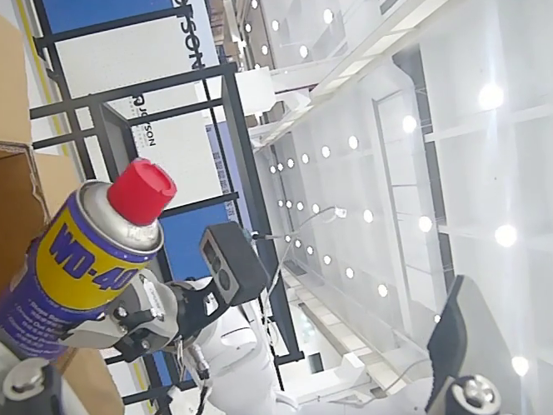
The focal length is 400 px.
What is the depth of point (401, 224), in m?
6.174
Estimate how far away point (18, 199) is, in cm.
45.7
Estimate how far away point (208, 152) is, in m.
3.043
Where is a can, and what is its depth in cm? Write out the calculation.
Position in the image: (104, 233)
Endpoints: (49, 222), (123, 289)
Apparent size = √((123 - 49)² + (289 - 222)²) = 100 px
Real size ≈ 6.1 cm
Distance = focal length · real size / apparent size = 400 · 6.1 / 100 = 24.4 cm
